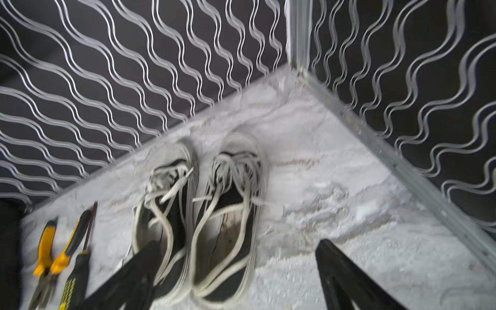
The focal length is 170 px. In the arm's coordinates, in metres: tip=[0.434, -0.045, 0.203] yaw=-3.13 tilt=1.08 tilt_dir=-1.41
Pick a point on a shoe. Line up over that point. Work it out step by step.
Shoe: at (224, 235)
Where the gripper would land: (274, 268)
Error right in the picture ≈ -0.068 m
Error up in the picture ≈ 0.039 m
Picture right, in the arm's axes = (cos(yaw), sin(yaw)) = (cos(-3.13), sin(-3.13)) = (-1.000, -0.012)
Picture up, in the arm's axes = (-sin(yaw), cos(yaw)) = (0.012, -1.000)
Move = error right × picture right + error up × picture up = -0.068 × (-1.000, -0.012) + 0.039 × (0.012, -1.000) = (0.068, -0.038) m
New position = tip + move = (0.434, -0.045) + (0.068, -0.038) = (0.502, -0.083) m
Length of the move = √(0.068² + (-0.038)²) = 0.078 m
Lined up already (within 0.02 m)? 0.078 ≥ 0.02, so no
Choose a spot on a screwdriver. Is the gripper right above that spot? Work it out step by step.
Screwdriver: at (75, 288)
Where the gripper would land: (274, 268)
Error right in the picture ≈ -0.332 m
Error up in the picture ≈ -0.028 m
Picture right, in the arm's axes = (cos(yaw), sin(yaw)) = (cos(-3.13), sin(-3.13)) = (-1.000, -0.012)
Picture up, in the arm's axes = (-sin(yaw), cos(yaw)) = (0.012, -1.000)
Move = error right × picture right + error up × picture up = -0.332 × (-1.000, -0.012) + (-0.028) × (0.012, -1.000) = (0.332, 0.032) m
New position = tip + move = (0.434, -0.045) + (0.332, 0.032) = (0.766, -0.013) m
Length of the move = √(0.332² + 0.032²) = 0.334 m
Lined up (within 0.02 m)? 0.334 ≥ 0.02, so no
